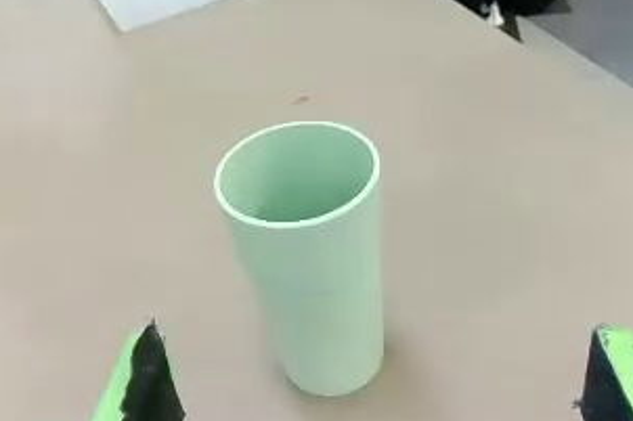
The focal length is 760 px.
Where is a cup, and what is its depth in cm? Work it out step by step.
Pixel: (307, 256)
Endpoints: (241, 260), (379, 258)
Size in pixels = sqrt((379 - 241)**2 + (260 - 258)**2) = 138 px
Actual size ~ 7.3 cm
Depth = focal length * actual size / size in pixels = 760 * 7.3 / 138 = 40.2 cm
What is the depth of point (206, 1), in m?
0.943
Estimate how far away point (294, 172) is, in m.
0.434
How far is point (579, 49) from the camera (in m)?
2.356
